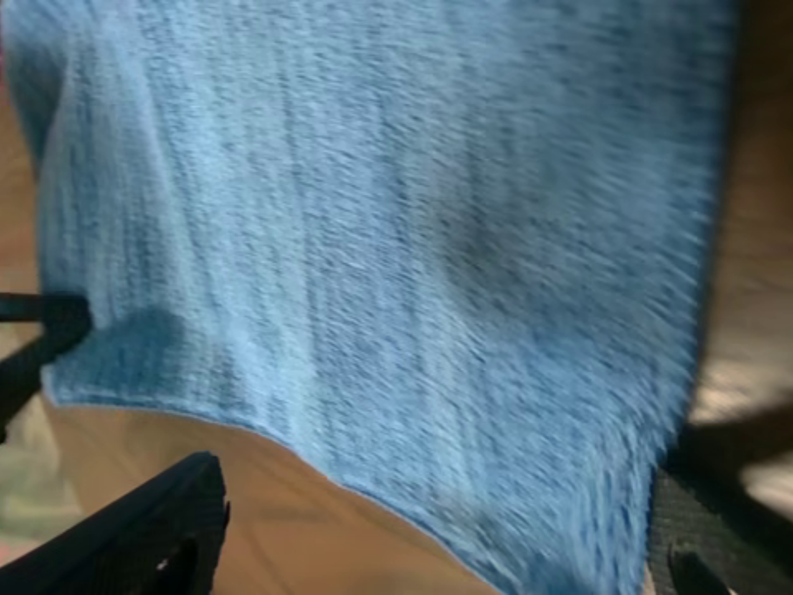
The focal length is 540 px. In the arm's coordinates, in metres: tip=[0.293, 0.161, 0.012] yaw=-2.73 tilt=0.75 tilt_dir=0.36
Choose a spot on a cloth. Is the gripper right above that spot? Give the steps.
Cloth: at (379, 190)
Going straight down, the gripper lands at: (514, 424)
Offset right in the picture ≈ -0.040 m
Offset up in the picture ≈ 0.044 m
Picture right, in the arm's axes = (cos(yaw), sin(yaw)) = (cos(-2.73), sin(-2.73)) = (-0.916, -0.400)
Picture up, in the arm's axes = (-sin(yaw), cos(yaw)) = (0.400, -0.916)
Move = offset right · picture right + offset up · picture up = -0.040 · (-0.916, -0.400) + 0.044 · (0.400, -0.916) = (0.054, -0.024) m
New position = tip + move = (0.293, 0.161) + (0.054, -0.024) = (0.347, 0.137) m
Length of the move = √(0.054² + (-0.024)²) = 0.059 m
Lined up (within 0.02 m)? 0.059 ≥ 0.02, so no
